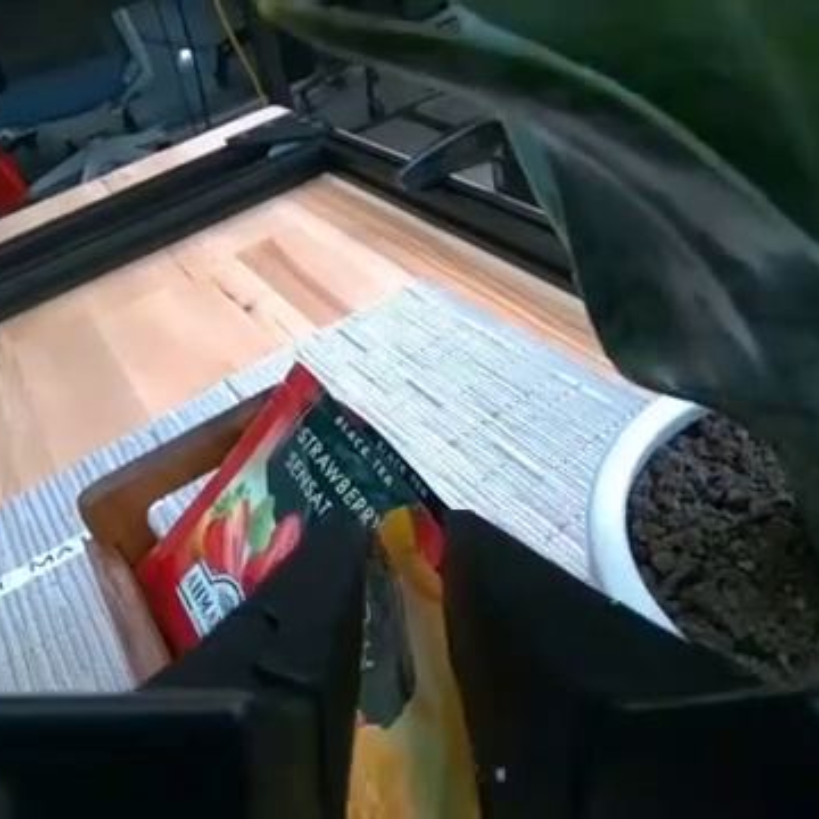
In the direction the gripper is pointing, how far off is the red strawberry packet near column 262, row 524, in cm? 6.2 centimeters.
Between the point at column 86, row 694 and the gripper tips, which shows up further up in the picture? The gripper tips.
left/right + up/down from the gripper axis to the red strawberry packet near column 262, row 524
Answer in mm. Left: 31 millimeters, then down: 34 millimeters.
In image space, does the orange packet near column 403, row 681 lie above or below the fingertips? Below.
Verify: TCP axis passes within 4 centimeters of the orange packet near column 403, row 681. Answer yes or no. Yes.
